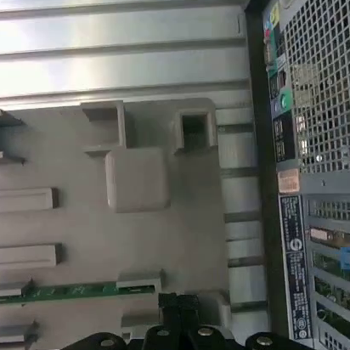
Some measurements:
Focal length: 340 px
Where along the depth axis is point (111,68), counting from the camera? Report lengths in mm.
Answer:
298 mm
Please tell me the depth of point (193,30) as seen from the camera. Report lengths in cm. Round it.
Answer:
31 cm
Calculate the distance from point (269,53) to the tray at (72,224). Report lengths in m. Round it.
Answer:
0.22 m
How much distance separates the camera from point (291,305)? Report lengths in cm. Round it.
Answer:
28 cm
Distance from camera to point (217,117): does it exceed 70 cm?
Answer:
nope
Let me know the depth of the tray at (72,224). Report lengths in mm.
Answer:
282 mm
